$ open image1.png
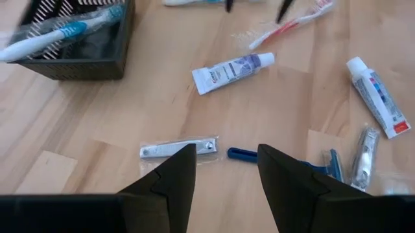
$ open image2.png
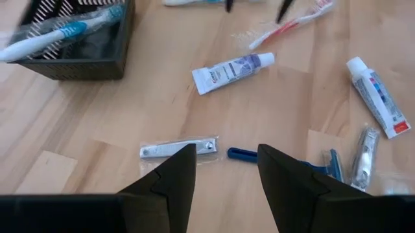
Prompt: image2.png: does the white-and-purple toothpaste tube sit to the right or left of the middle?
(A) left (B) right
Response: (B)

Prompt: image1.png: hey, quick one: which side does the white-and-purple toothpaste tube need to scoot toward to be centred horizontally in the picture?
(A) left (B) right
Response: (A)

